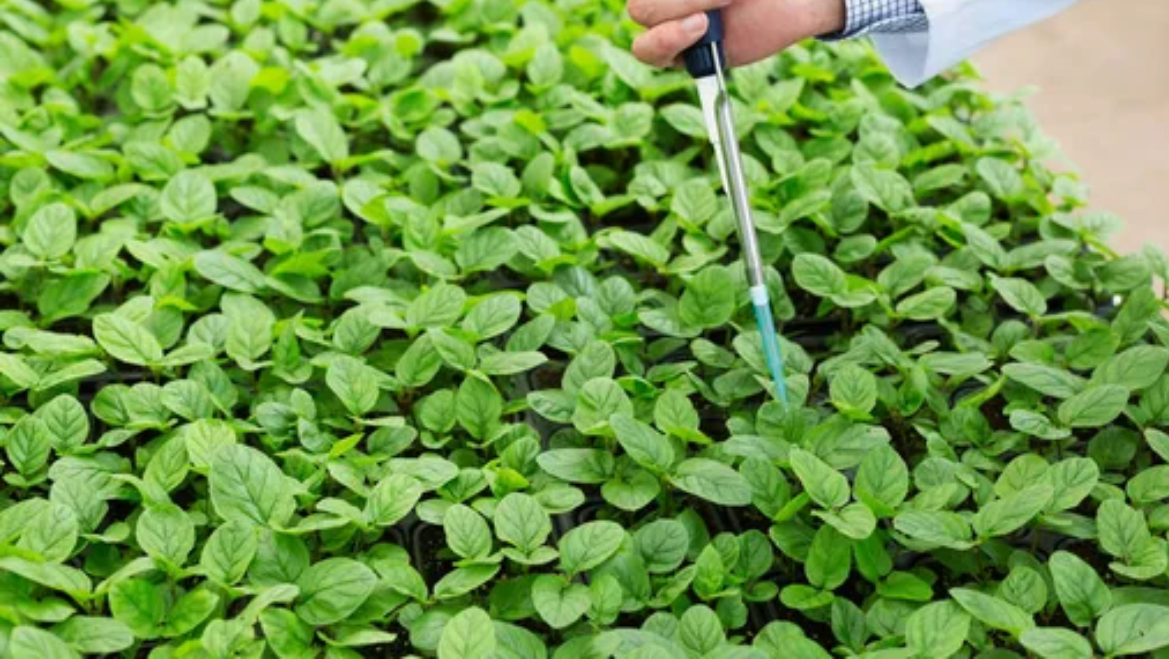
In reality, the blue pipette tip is seven millimetres wide.
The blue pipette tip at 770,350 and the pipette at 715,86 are one hundred thirty-three millimetres apart.
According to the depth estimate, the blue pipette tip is one thousand thirty-five millimetres from the camera.
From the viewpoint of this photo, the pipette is one thousand fifty-six millimetres away.
